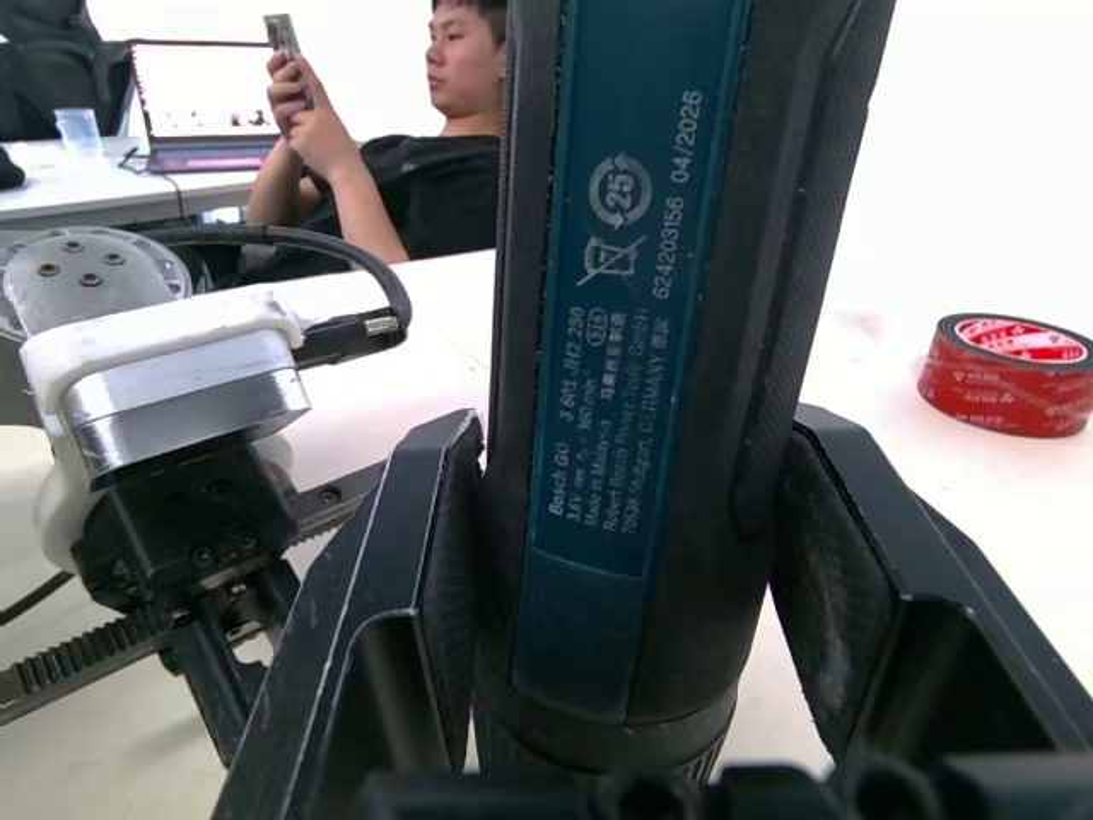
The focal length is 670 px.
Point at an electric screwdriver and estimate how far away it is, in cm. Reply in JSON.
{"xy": [685, 132], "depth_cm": 5.8}
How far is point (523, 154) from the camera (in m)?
0.064
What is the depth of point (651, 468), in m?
0.067
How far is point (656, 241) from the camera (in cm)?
6.1
